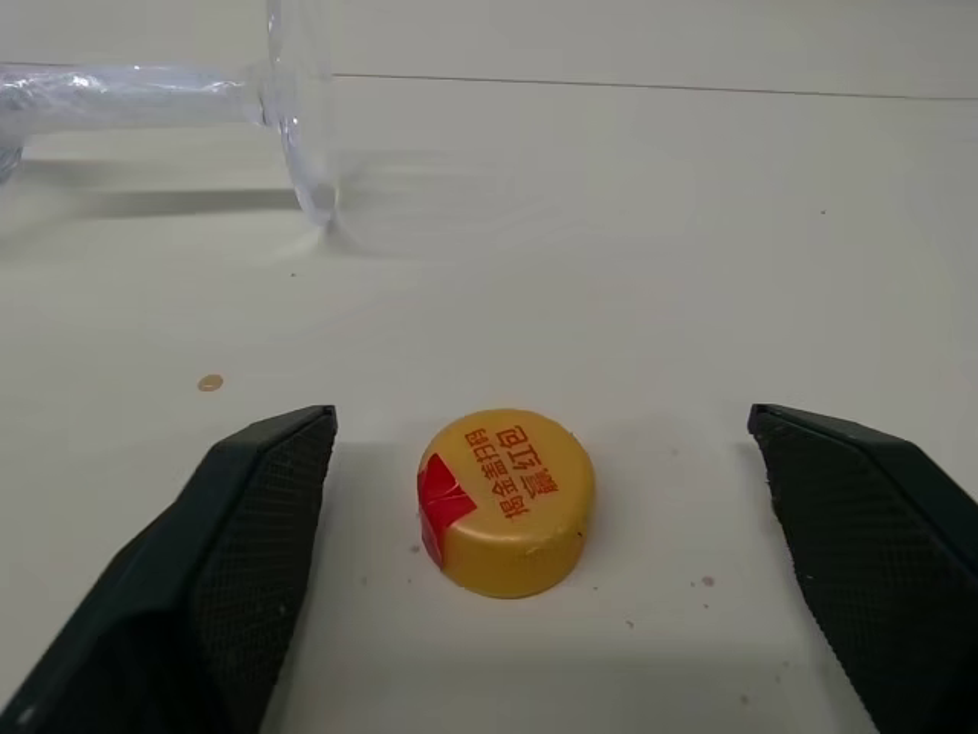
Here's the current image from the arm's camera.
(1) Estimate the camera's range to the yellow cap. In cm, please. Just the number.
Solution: 9.5
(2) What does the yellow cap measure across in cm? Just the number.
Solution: 2.7
